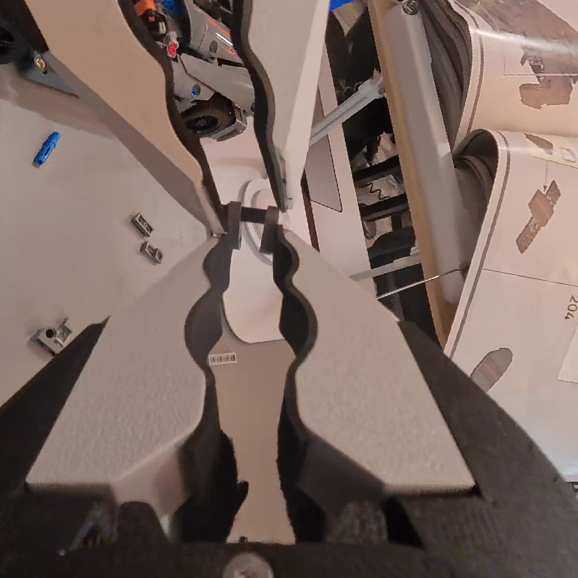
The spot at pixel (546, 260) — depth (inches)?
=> Approximately 11 in.
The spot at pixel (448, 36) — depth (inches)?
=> Approximately 12 in.
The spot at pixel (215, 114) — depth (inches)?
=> Approximately 13 in.
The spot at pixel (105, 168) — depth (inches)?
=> Approximately 11 in.
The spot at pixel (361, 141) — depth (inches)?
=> Approximately 82 in.
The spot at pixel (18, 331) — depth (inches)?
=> Approximately 8 in.
